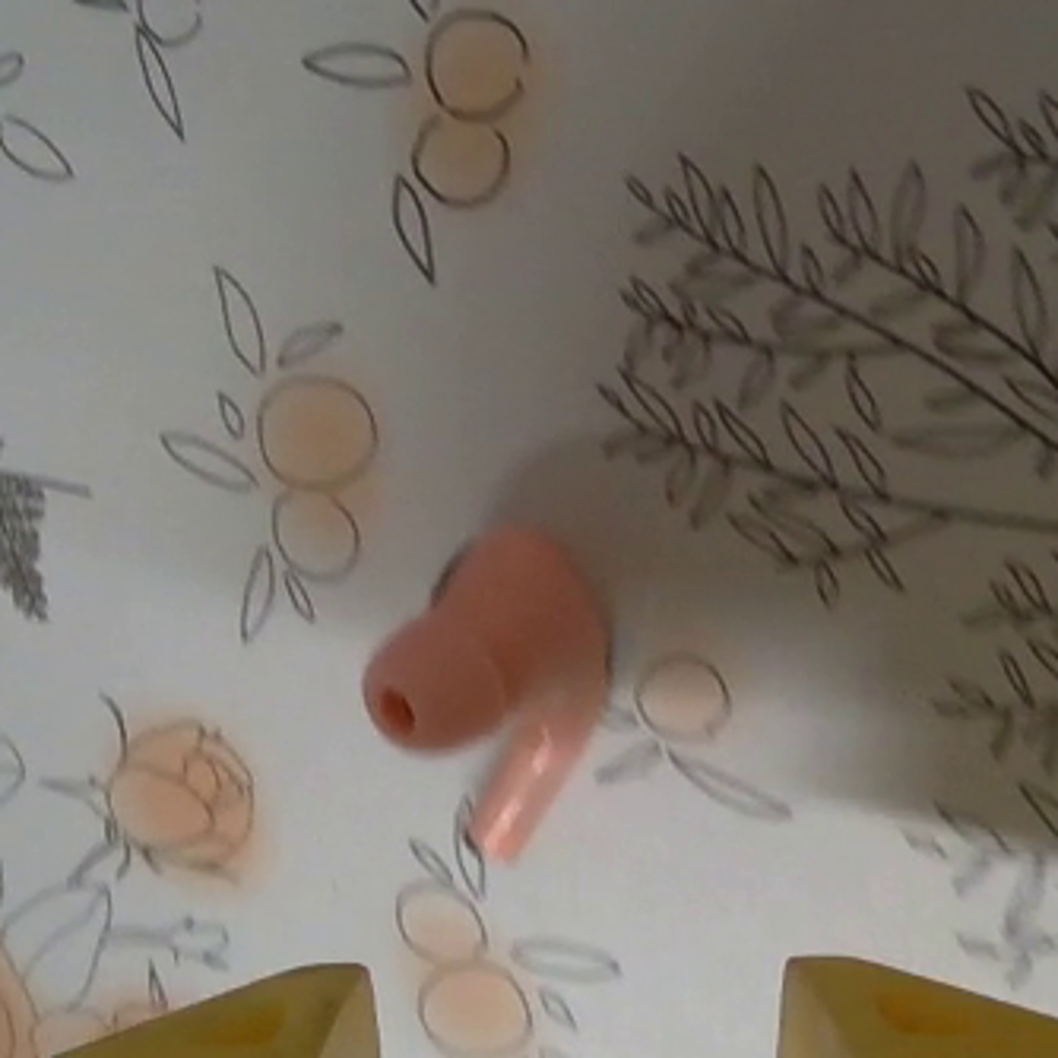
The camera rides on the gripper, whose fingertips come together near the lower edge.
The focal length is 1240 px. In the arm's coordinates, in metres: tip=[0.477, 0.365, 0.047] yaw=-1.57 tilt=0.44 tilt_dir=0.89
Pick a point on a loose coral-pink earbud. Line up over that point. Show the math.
Loose coral-pink earbud: pixel (476, 692)
Spot straight below the gripper: (669, 875)
Error right in the image ≈ -0.011 m
Error up in the image ≈ 0.022 m
Image right, in the arm's axes = (cos(yaw), sin(yaw)) = (cos(-1.57), sin(-1.57)) = (0.001, -1.000)
Image up, in the arm's axes = (-sin(yaw), cos(yaw)) = (1.000, 0.001)
Move = error right × image right + error up × image up = -0.011 × (0.001, -1.000) + 0.022 × (1.000, 0.001) = (0.022, 0.011) m
Goal = tip + move = (0.477, 0.365) + (0.022, 0.011) = (0.499, 0.376) m
Length of the move = √(0.022² + 0.011²) = 0.025 m
Lined up before moving (within 0.02 m)? 0.025 ≥ 0.02, so no
